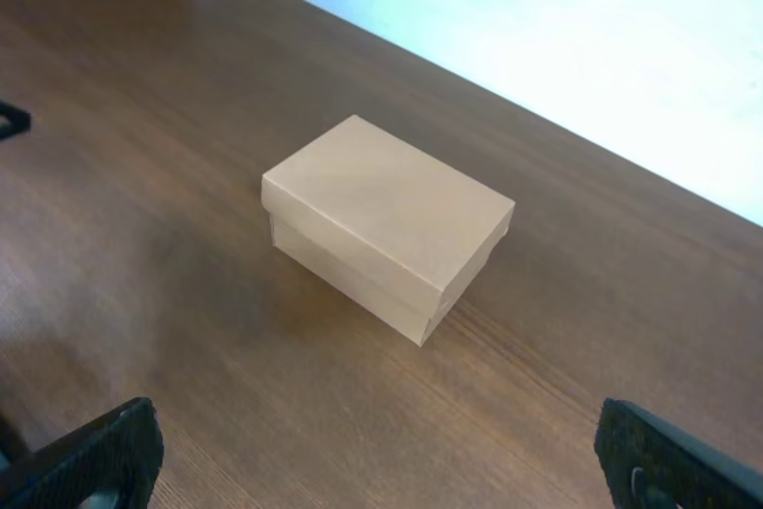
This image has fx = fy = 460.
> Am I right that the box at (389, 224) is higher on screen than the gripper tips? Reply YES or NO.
YES.
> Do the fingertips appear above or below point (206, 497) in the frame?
Above.
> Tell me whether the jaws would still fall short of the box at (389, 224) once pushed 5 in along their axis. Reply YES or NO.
YES.
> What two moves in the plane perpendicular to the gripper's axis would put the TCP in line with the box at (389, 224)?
0.1 in right, 2.8 in down.
